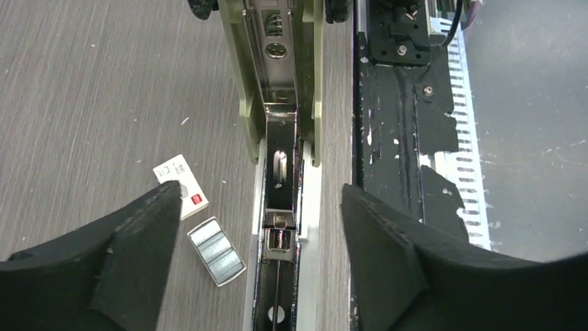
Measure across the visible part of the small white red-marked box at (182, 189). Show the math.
Physical size ≈ 5.6 cm
Edges: (166, 161), (195, 212)
Size in pixels = √((195 - 166)² + (212 - 161)²) = 59 px
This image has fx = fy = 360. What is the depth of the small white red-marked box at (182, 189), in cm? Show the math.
Distance from the camera = focal length · physical size / size in pixels = 360 · 5.6 / 59 = 34.2 cm
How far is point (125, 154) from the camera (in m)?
0.355
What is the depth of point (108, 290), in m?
0.079
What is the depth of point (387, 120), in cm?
38.8
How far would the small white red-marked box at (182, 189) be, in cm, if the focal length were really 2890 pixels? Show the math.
Distance from the camera = focal length · physical size / size in pixels = 2890 · 5.6 / 59 = 274.3 cm
